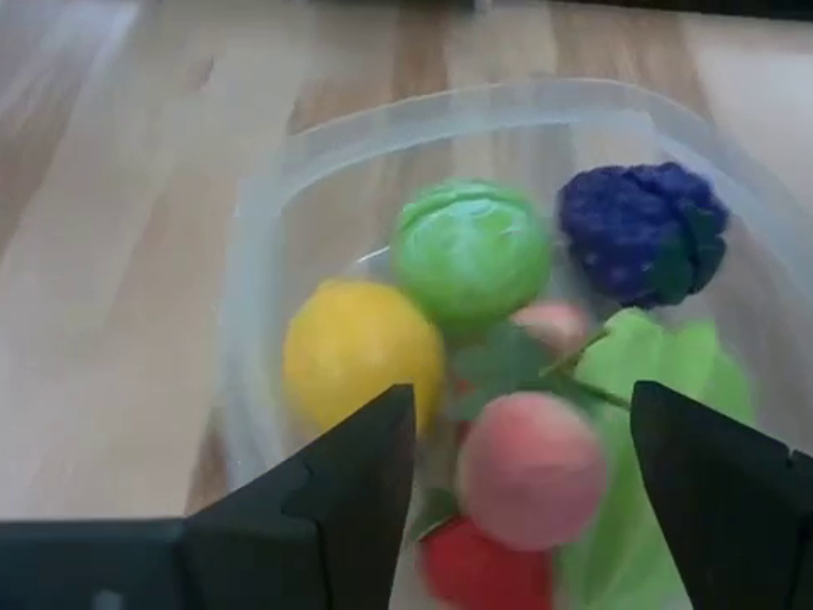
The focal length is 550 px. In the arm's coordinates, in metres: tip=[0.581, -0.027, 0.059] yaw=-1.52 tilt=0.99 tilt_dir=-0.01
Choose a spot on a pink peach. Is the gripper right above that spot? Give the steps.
Pink peach: at (529, 470)
Spot straight below the gripper: (513, 433)
Offset right in the image: about 0.003 m
Offset up in the image: about -0.007 m
Image right, in the arm's axes = (cos(yaw), sin(yaw)) = (cos(-1.52), sin(-1.52)) = (0.051, -0.999)
Image up, in the arm's axes = (-sin(yaw), cos(yaw)) = (0.999, 0.051)
Move = offset right * image right + offset up * image up = 0.003 * (0.051, -0.999) + (-0.007) * (0.999, 0.051) = (-0.007, -0.003) m
Goal = tip + move = (0.581, -0.027) + (-0.007, -0.003) = (0.574, -0.030) m
Length of the move = sqrt((-0.007)^2 + (-0.003)^2) = 0.008 m
Lined up (within 0.02 m)? 0.008 < 0.02, so yes
